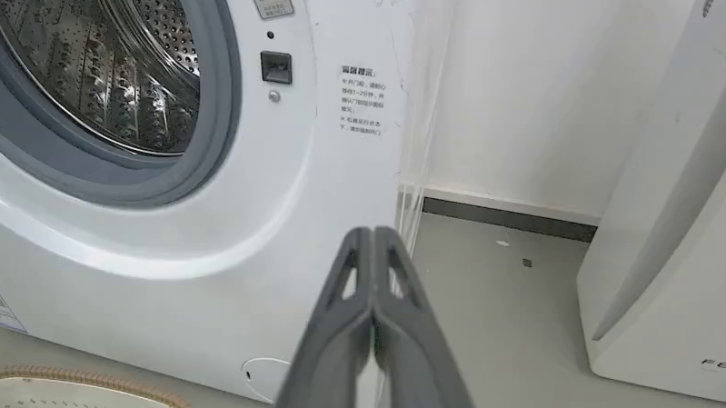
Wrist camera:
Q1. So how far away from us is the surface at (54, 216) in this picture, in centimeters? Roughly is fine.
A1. 50 cm

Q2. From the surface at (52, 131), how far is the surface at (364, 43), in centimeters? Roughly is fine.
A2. 43 cm

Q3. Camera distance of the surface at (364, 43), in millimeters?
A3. 282 mm

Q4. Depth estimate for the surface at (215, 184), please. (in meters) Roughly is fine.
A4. 0.41 m

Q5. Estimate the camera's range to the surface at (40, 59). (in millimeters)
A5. 512 mm

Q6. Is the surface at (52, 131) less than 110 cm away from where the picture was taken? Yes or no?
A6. Yes

